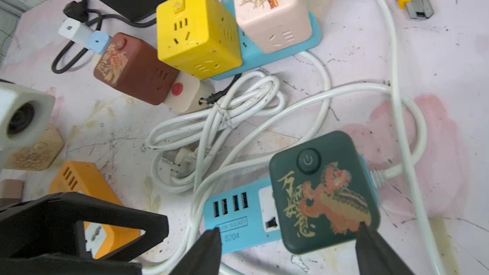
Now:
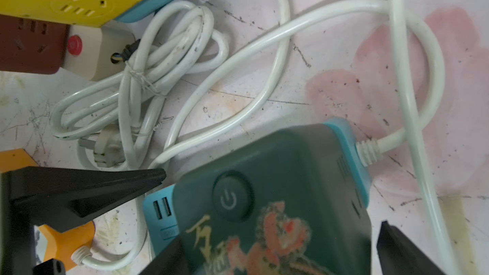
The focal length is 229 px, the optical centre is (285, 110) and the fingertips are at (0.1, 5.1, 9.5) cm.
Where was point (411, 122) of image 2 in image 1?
[406, 159]
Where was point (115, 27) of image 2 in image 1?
[207, 81]
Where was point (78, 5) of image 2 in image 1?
[204, 64]
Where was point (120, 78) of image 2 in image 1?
[208, 112]
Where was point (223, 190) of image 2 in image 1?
[305, 155]
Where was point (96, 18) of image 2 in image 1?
[205, 74]
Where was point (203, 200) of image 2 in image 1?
[291, 162]
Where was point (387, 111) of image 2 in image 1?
[391, 154]
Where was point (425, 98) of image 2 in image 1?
[415, 145]
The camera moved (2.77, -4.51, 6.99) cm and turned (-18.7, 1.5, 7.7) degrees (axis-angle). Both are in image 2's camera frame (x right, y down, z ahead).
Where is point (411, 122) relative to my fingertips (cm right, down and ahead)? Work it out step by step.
Match in image 1: (406, 159)
Lens distortion: small
Corrected for the turn = (406, 159) rotated by (18.7, -1.5, -7.7) degrees = (398, 68)
Shift in y = 68 − 122 = -54 px
Pixels from centre = 68 − 110 = -42 px
Depth = (focal length × move down − pixels from centre × move ahead) ÷ shift = (229 × (-4.51) − (-42) × 6.99) ÷ (-54) = (-1032.79 − (-293.58)) ÷ (-54) = -739.21 ÷ (-54) = 13.7 cm
Right of the camera = (x − centre x) × depth ÷ focal length = (411 − 285) × 13.7 ÷ 229 = 7.5 cm
Down from the camera = (y − centre y) × depth ÷ focal length = (122 − 110) × 13.7 ÷ 229 = 0.7 cm
From the fingertips = (right, down, depth) − fingertips = (7.5, 0.7, 13.7) − (0.1, 5.1, 9.5) = (7.4, -4.4, 4.2) cm
Between the fingers? no
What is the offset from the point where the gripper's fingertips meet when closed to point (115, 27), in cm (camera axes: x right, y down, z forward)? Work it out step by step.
Match in image 1: (207, 81)
Lens distortion: small
Corrected for the turn = (207, 81) rotated by (18.7, -1.5, -7.7) degrees = (184, 11)
Shift in x = 184 − 115 = 69 px
Pixels from centre = 184 − 285 = -101 px
Depth = (focal length × move right − pixels from centre × move ahead) ÷ shift = (229 × 2.77 − (-101) × 6.99) ÷ 69 = (634.33 − (-705.99)) ÷ 69 = 1340.32 ÷ 69 = 19.4 cm
Right of the camera ≈ -14.4 cm
Down from the camera ≈ -6.5 cm
From the fingertips = (right, down, depth) − fingertips = (-14.4, -6.5, 19.4) − (0.1, 5.1, 9.5) = (-14.5, -11.6, 9.9) cm
Between the fingers? no
